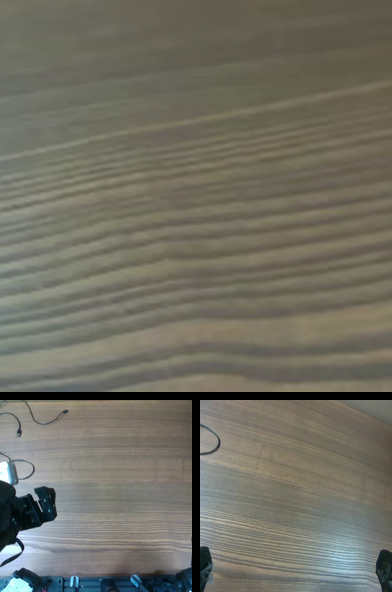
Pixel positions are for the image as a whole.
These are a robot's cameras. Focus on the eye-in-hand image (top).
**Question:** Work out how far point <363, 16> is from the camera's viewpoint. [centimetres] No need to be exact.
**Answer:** 43 cm, roughly.

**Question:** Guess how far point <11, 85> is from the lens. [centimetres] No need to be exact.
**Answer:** Estimated at 44 cm.

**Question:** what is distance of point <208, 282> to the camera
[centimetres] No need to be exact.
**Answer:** I'd estimate 40 cm.

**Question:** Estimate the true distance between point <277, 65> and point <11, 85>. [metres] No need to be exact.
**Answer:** That's roughly 0.15 m.

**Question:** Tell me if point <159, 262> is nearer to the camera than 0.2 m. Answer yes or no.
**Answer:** No.

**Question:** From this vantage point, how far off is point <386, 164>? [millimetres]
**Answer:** Roughly 404 mm from the viewpoint.

